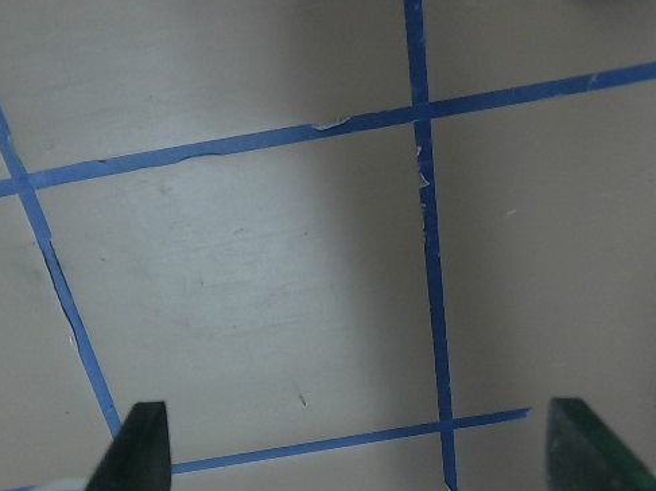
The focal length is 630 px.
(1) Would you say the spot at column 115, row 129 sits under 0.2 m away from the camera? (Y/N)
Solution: N.
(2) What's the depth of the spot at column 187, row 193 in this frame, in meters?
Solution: About 0.379 m.
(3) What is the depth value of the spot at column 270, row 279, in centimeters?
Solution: About 40.7 cm.
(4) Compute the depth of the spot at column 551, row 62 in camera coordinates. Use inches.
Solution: About 14.3 in.
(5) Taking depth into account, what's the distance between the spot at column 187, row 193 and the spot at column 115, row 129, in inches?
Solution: About 2.2 in.
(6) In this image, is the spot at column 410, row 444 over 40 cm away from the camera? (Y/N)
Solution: Y.
